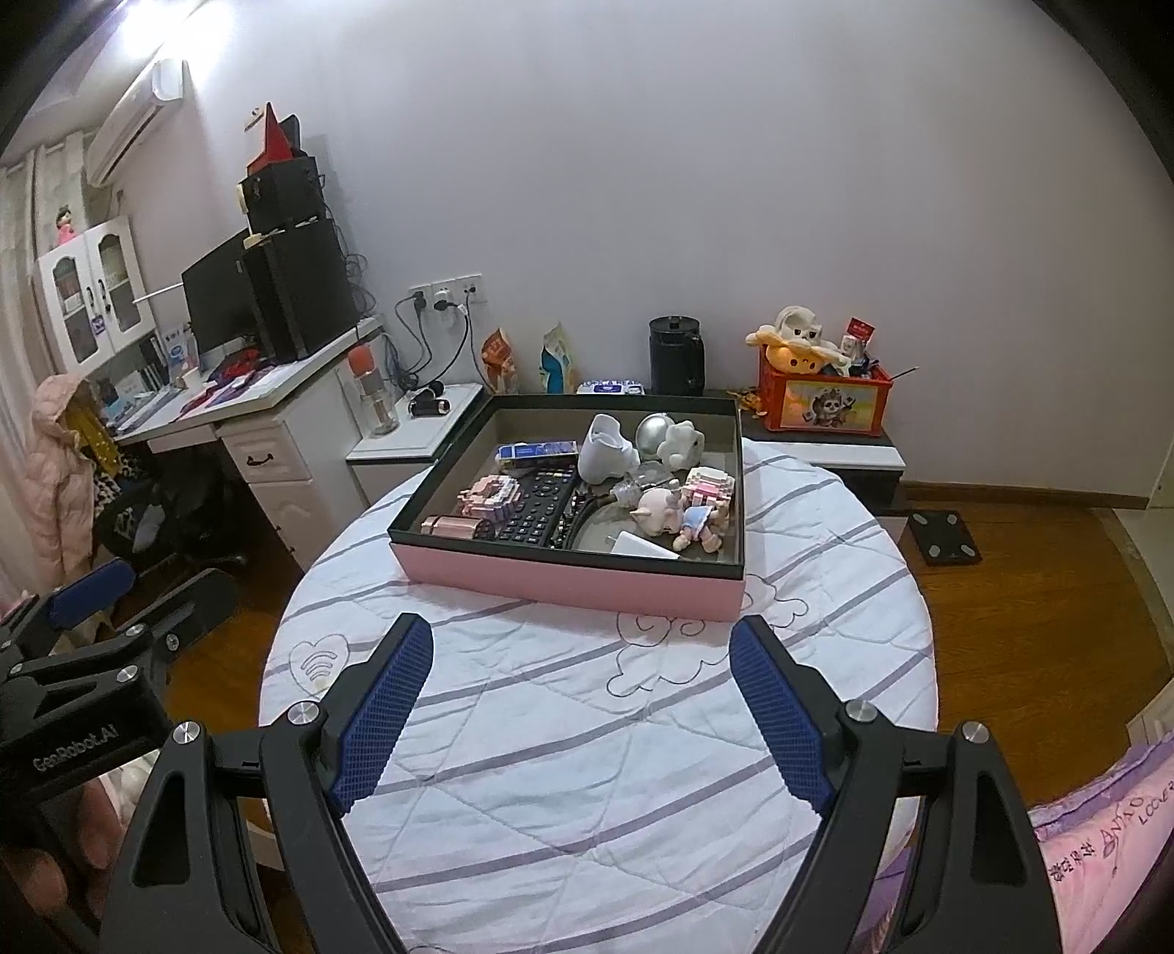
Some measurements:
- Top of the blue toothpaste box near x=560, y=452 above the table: 0.04 m
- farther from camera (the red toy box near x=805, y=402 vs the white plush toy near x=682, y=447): the red toy box
